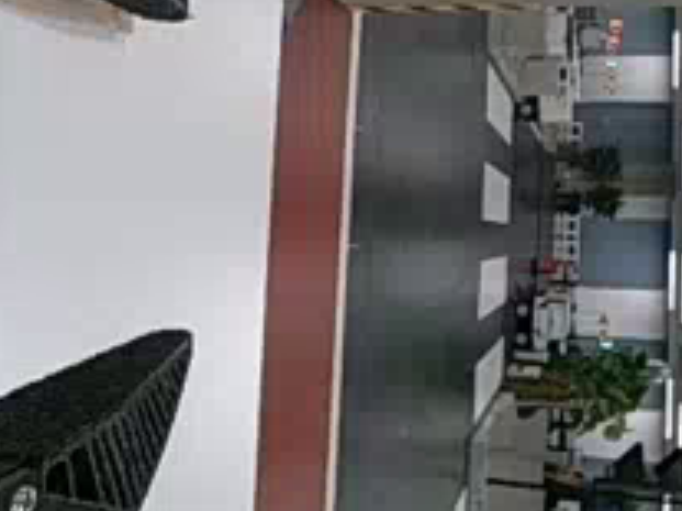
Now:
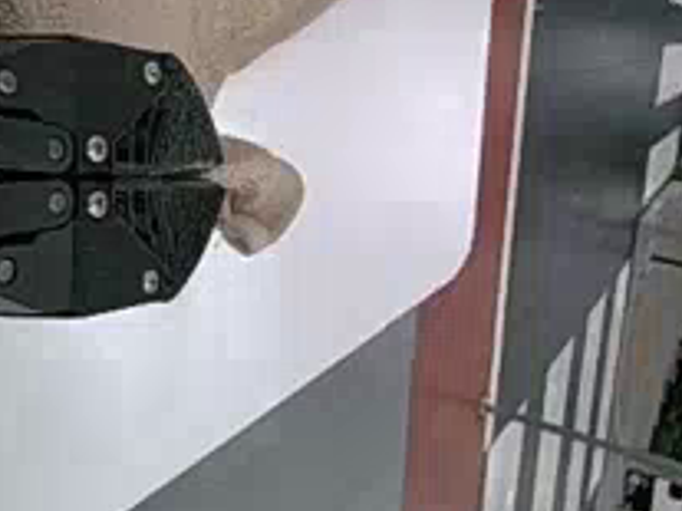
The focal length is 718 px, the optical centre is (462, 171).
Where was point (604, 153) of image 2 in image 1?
[429, 375]
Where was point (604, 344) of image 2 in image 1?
out of view
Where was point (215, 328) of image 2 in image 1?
out of view
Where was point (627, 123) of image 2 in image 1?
[450, 342]
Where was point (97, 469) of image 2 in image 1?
out of view
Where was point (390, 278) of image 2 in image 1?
out of view
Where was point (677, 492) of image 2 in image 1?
out of view
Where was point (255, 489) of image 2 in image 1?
out of view
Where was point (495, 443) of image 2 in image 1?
out of view
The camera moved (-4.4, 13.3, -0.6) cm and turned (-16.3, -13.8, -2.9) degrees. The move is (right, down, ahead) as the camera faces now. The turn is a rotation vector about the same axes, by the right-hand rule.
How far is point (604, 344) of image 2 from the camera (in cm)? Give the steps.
Same point in image 1: out of view, so can't triangulate
Estimated depth ≈ 590.0 cm
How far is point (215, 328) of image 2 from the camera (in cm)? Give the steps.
Same point in image 1: out of view, so can't triangulate
Estimated depth ≈ 35.6 cm
